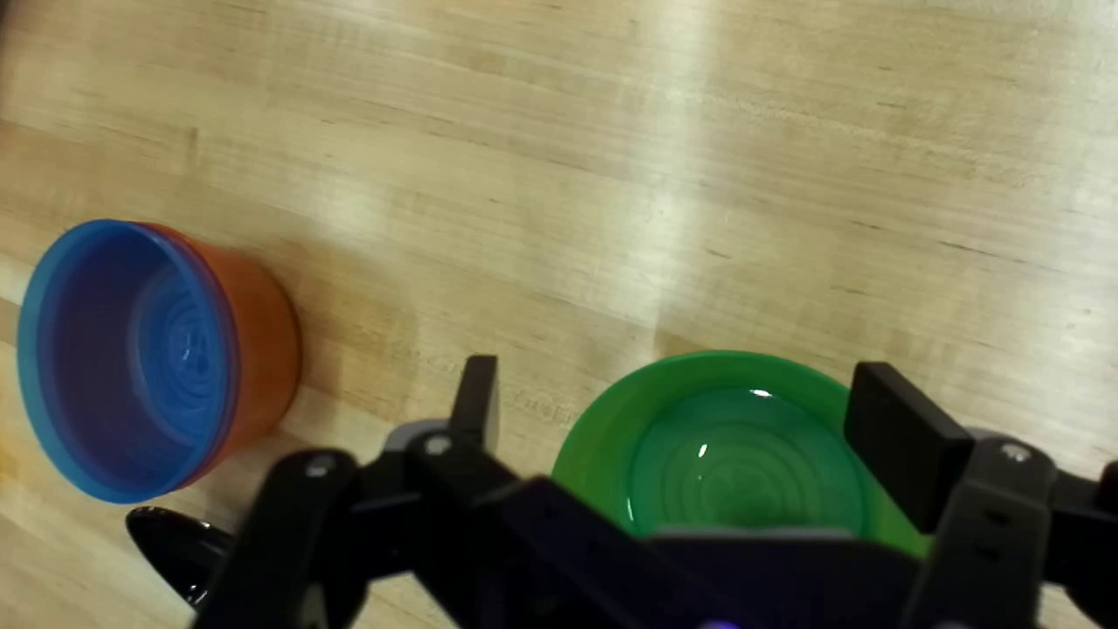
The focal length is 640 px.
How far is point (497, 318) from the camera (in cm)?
27.3
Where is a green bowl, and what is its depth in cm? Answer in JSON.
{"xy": [707, 372], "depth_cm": 21.4}
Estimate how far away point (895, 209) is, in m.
0.22
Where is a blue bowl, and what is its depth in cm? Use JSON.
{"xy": [131, 359], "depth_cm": 31.8}
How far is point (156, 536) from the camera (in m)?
0.30
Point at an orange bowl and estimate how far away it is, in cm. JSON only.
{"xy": [261, 359], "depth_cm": 27.3}
